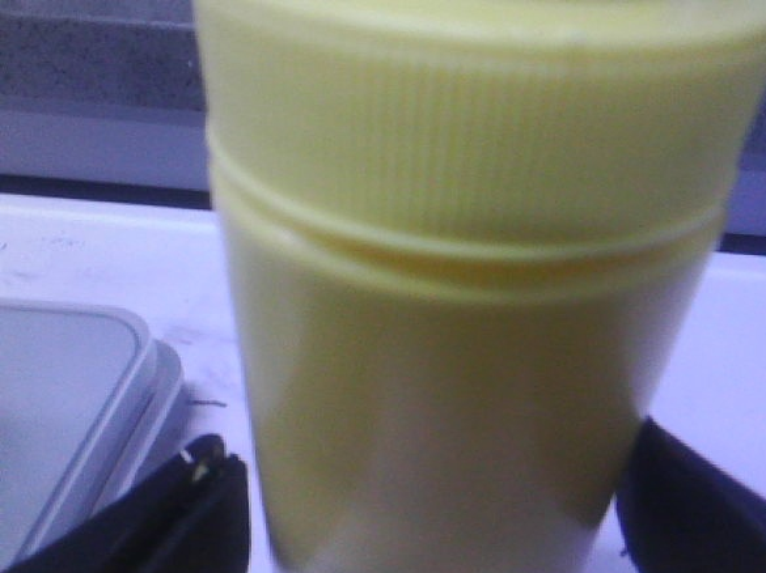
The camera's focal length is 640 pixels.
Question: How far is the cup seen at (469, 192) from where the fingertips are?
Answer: My estimate: 0.064 m.

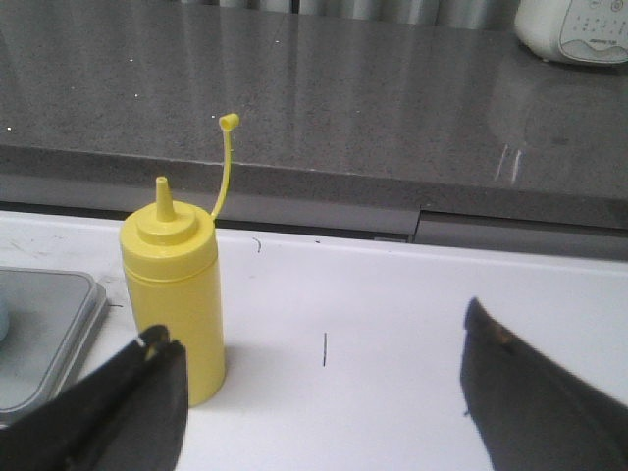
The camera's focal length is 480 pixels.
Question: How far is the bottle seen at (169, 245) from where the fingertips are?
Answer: My estimate: 0.209 m.

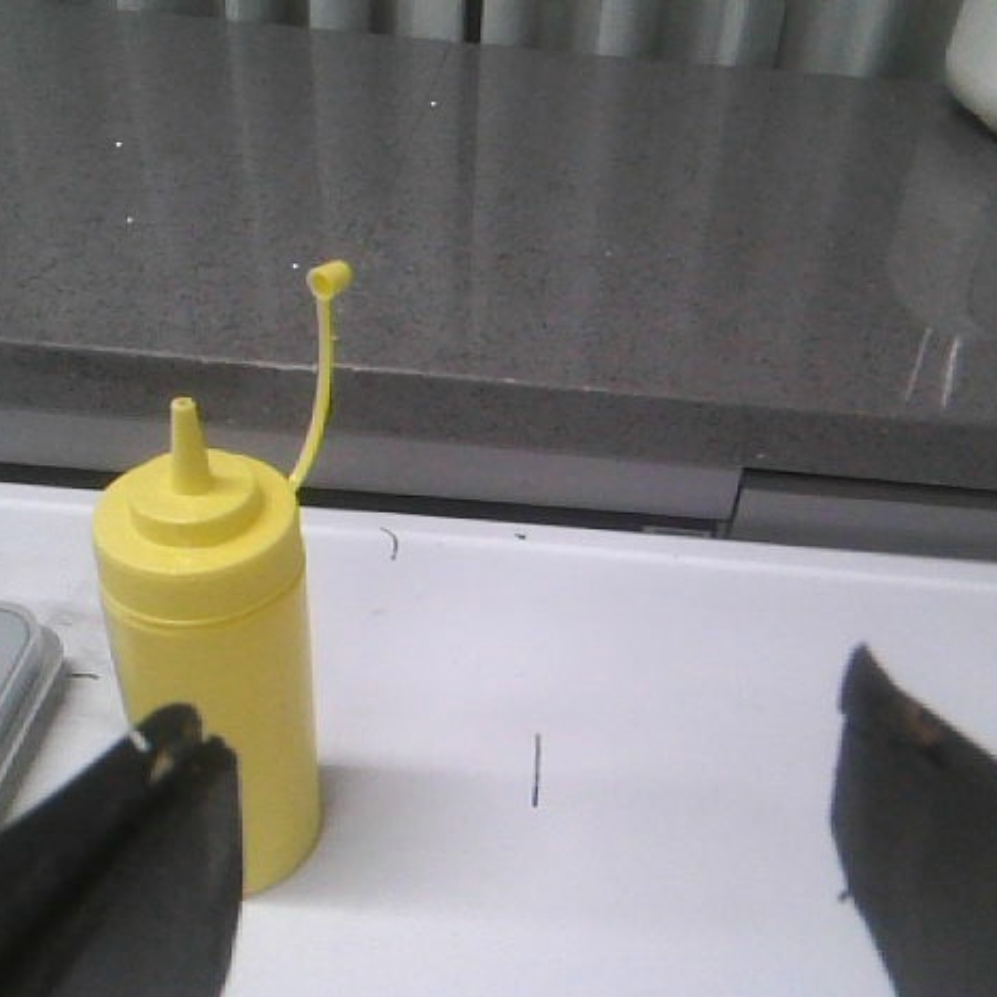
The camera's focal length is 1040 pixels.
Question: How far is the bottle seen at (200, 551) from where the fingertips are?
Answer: My estimate: 0.209 m.

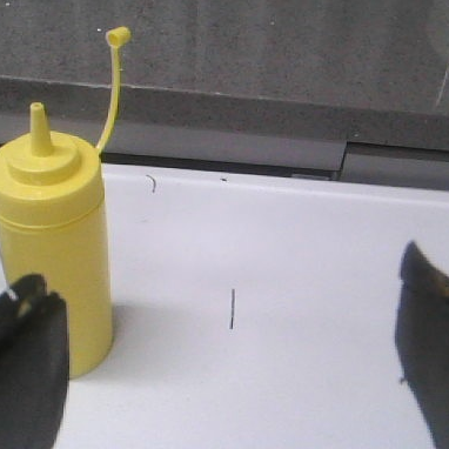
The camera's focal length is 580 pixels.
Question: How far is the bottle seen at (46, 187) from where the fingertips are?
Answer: My estimate: 0.208 m.

